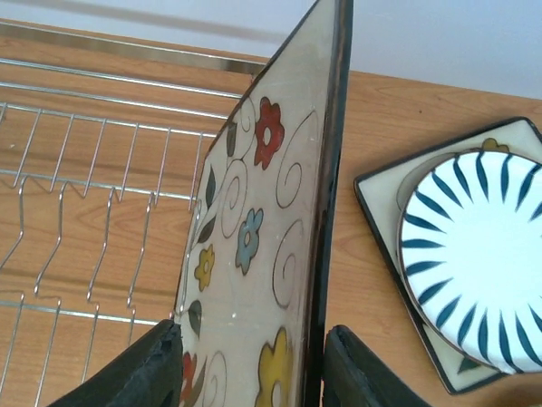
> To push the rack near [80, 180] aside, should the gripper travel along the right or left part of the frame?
left
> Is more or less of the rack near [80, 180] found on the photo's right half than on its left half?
less
